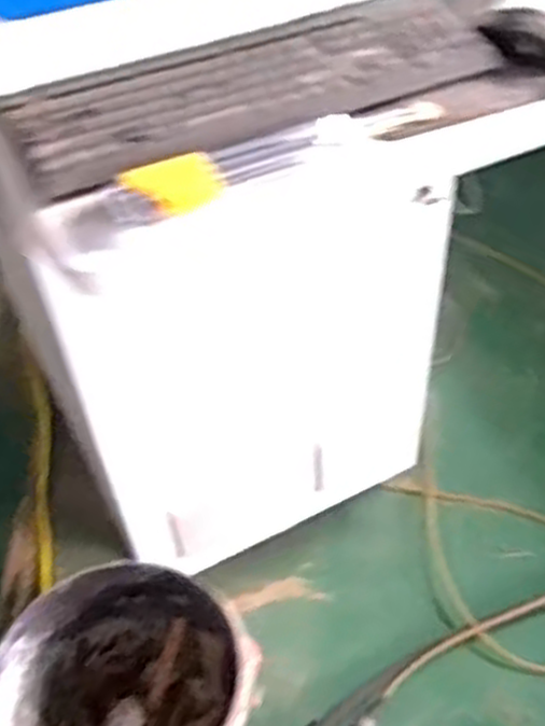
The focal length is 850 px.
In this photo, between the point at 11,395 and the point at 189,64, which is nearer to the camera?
the point at 189,64

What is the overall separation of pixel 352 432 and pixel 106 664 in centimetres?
49.8

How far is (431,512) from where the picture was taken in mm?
1515

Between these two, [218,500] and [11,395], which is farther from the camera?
[11,395]

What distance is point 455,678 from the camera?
132.0 centimetres

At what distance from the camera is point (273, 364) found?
1.227 metres

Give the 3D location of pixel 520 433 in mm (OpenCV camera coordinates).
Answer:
(516, 146, 1715)

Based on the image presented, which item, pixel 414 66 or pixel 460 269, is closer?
pixel 414 66

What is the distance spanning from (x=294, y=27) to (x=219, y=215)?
10.48 inches

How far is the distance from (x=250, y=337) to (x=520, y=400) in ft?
2.545

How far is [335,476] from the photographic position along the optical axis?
139.2cm

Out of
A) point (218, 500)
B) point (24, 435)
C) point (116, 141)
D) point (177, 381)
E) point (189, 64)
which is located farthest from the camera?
point (24, 435)

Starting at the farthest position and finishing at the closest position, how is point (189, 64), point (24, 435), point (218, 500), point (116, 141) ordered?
point (24, 435) → point (218, 500) → point (189, 64) → point (116, 141)

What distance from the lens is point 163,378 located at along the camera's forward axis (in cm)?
117.2

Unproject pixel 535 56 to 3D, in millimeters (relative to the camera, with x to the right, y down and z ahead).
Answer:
(250, -290, 789)

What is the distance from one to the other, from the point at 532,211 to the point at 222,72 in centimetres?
127.6

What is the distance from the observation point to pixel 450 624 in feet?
4.549

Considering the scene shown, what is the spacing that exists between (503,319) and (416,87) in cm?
107.2

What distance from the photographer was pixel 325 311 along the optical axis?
1.204 meters

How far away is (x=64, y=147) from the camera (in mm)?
698

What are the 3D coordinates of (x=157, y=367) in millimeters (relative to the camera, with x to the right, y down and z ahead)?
(-148, 7, 1158)

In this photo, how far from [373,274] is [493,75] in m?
0.434

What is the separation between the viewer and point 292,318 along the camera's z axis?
119.7cm
